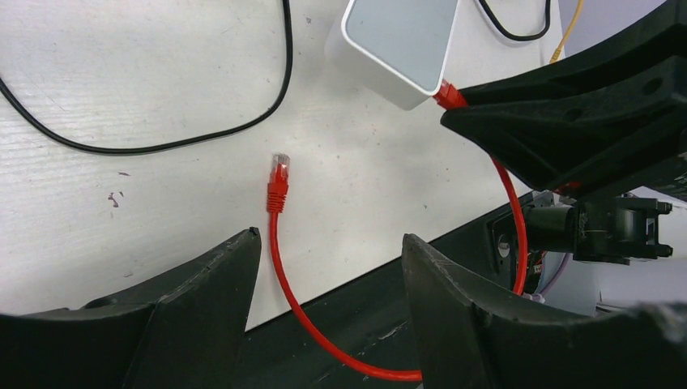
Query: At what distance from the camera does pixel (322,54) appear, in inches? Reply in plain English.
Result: The range from the camera to pixel (322,54) is 11.6 in.
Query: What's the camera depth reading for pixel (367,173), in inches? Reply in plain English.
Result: Measured from the camera, pixel (367,173) is 12.7 in away.
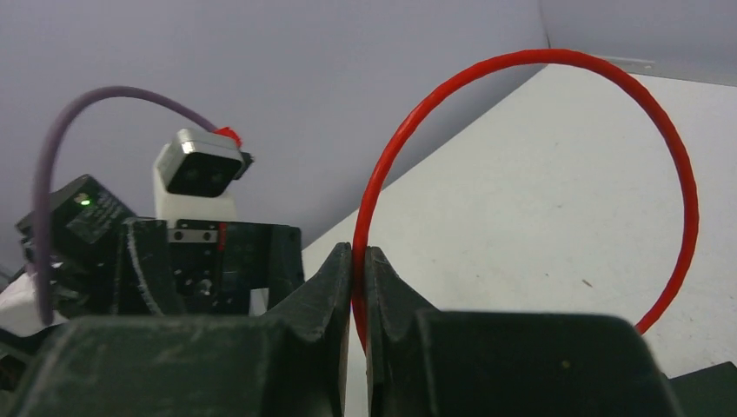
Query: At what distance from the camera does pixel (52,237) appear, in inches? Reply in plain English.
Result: The range from the camera to pixel (52,237) is 9.9 in.
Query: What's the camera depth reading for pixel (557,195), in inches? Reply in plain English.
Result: Measured from the camera, pixel (557,195) is 20.4 in away.
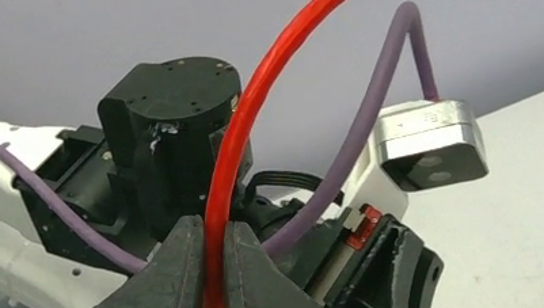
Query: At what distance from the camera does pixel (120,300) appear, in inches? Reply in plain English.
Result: The range from the camera to pixel (120,300) is 3.5 in.
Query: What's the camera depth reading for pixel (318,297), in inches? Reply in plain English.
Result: Measured from the camera, pixel (318,297) is 10.0 in away.
